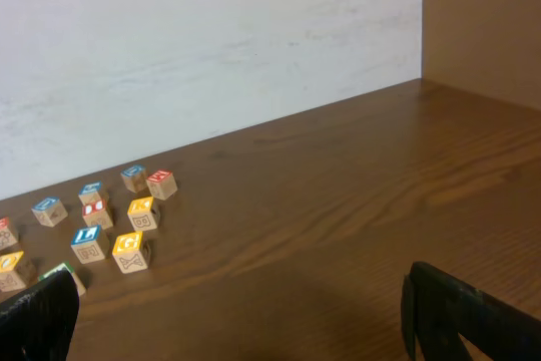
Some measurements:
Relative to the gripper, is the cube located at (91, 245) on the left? yes
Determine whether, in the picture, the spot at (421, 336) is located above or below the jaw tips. below
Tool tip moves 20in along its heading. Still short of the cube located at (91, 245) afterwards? no
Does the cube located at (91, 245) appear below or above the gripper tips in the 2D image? above
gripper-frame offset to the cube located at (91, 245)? 6.5in left, 6.0in down and 9.2in forward
